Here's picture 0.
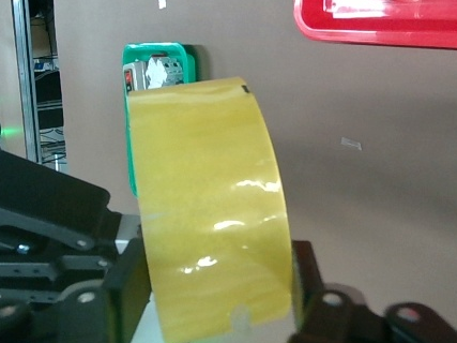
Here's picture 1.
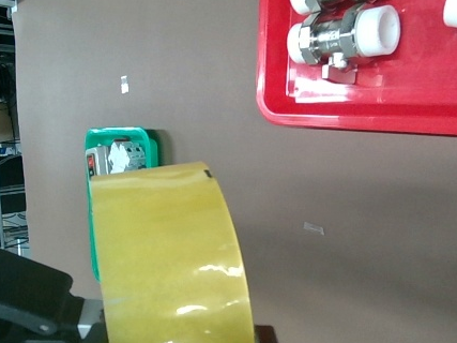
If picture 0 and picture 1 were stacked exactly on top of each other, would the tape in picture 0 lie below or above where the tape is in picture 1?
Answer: Above.
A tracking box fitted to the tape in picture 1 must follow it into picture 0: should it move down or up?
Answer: Up.
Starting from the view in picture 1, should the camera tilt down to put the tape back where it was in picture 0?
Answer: Yes.
